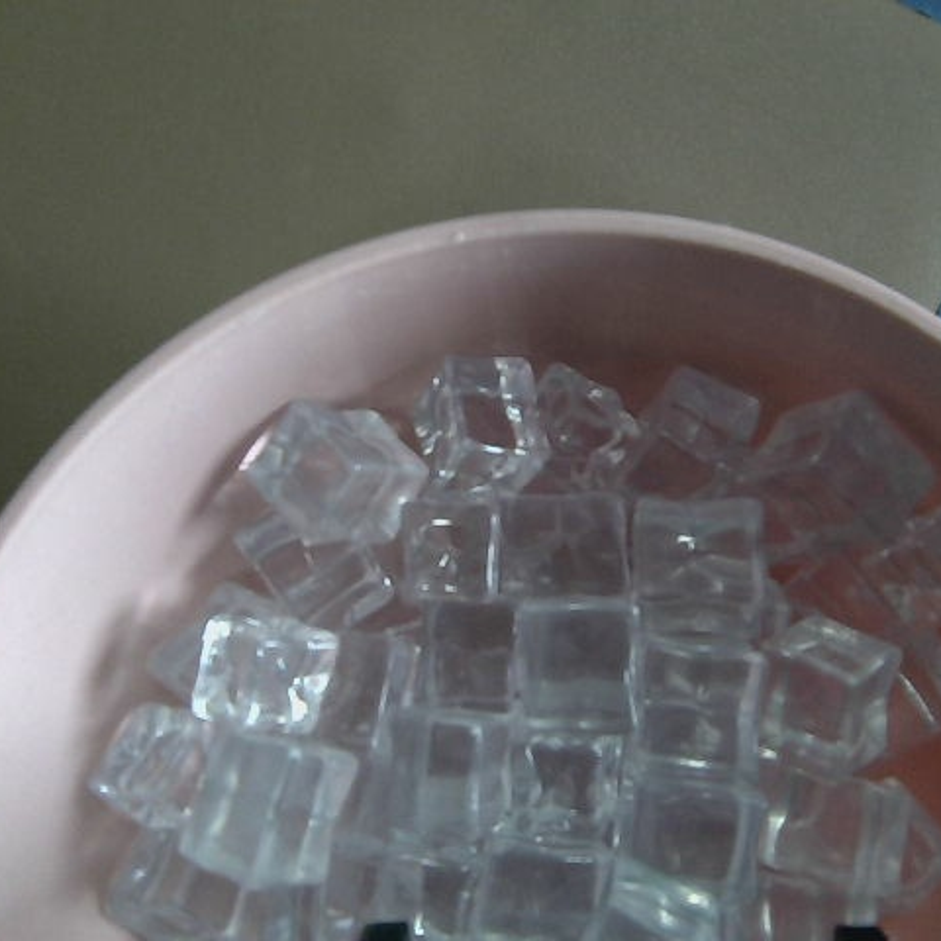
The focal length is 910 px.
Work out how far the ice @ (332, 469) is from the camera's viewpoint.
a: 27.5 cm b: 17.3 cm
b
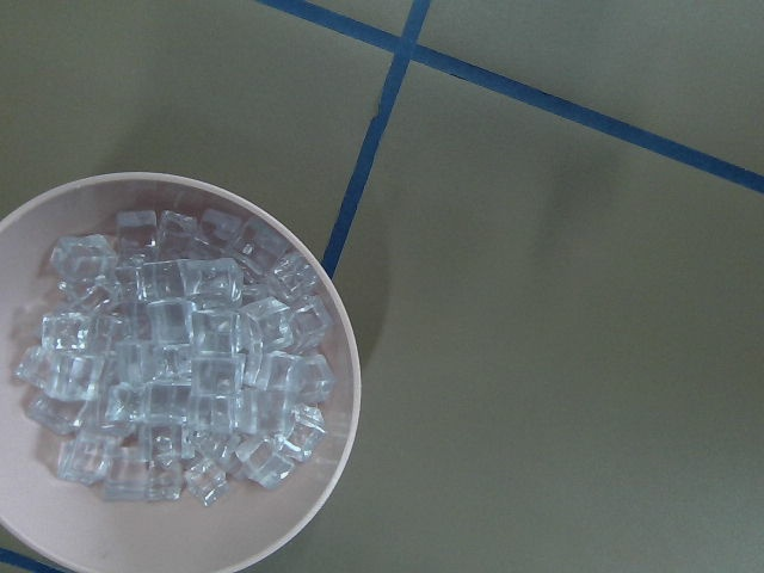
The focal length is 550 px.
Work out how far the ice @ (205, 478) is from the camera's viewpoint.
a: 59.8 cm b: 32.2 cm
b
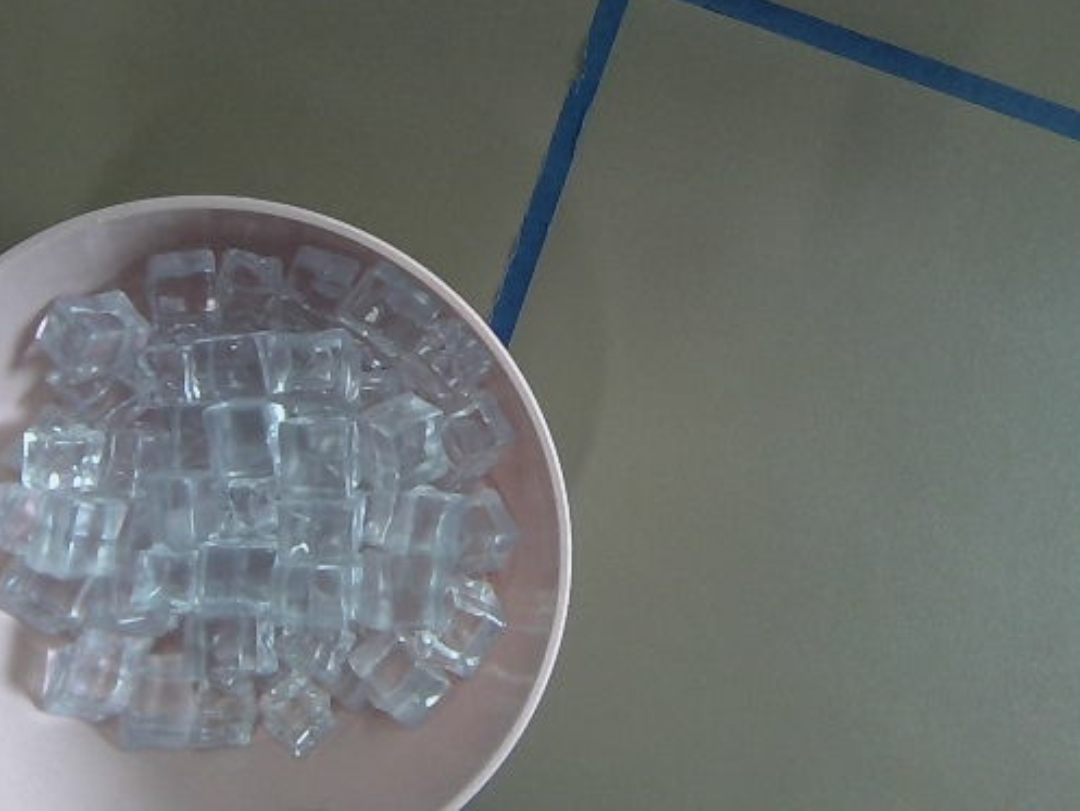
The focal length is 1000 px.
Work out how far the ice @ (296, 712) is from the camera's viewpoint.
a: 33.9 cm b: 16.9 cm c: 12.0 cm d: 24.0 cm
a
